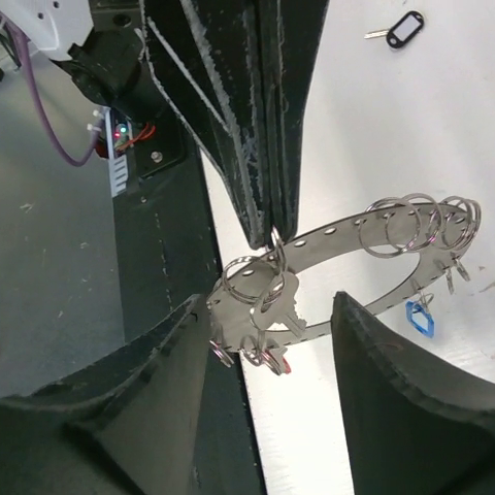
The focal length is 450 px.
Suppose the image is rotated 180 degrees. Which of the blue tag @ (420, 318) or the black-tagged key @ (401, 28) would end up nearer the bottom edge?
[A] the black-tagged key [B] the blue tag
A
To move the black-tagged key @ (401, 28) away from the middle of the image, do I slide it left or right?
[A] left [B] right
B
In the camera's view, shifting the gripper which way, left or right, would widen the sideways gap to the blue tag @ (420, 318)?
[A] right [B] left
B
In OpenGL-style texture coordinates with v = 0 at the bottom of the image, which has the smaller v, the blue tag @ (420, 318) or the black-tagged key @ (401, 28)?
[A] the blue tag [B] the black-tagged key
A
